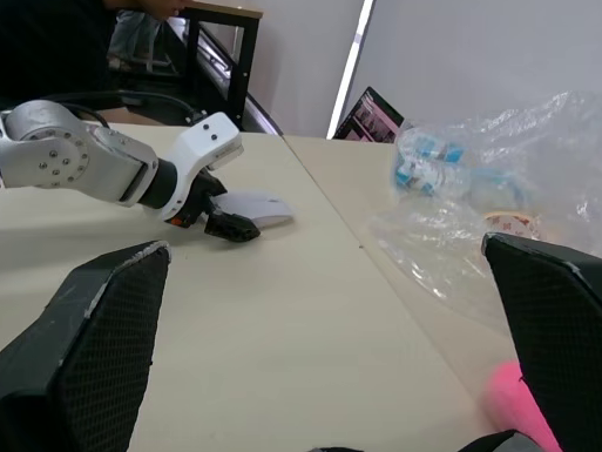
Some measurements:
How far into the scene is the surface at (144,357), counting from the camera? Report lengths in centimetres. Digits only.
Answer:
8.6
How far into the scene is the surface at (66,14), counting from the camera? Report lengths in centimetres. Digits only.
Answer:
84.7
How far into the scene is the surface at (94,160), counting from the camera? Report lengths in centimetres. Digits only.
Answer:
36.7
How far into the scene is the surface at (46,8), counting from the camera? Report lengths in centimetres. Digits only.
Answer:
83.0
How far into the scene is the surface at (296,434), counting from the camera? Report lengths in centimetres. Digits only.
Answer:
32.2
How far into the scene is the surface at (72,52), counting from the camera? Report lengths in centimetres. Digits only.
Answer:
87.3
